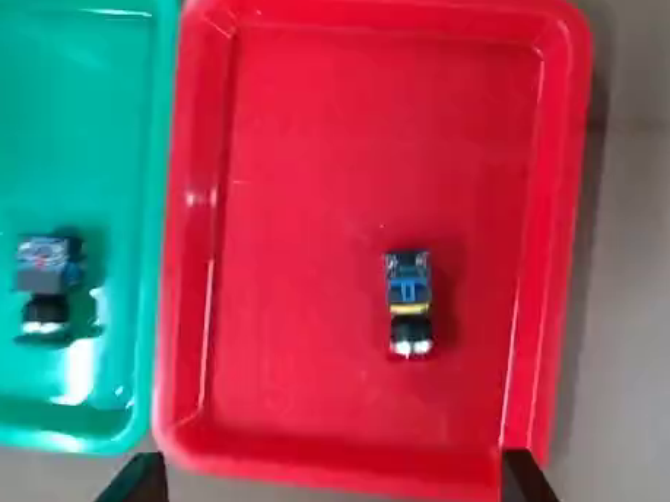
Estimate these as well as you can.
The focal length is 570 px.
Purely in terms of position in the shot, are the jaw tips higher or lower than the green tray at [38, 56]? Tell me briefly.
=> In the shot, the jaw tips appear lower than the green tray at [38, 56].
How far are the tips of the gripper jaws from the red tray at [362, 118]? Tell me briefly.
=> About 27.6 cm straight-line.
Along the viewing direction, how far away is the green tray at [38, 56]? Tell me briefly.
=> Close to 39.9 cm.
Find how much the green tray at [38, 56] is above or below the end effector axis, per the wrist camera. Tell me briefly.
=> 16.8 cm up relative to the gripper axis.
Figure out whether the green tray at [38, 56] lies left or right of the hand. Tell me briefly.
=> The answer is left.
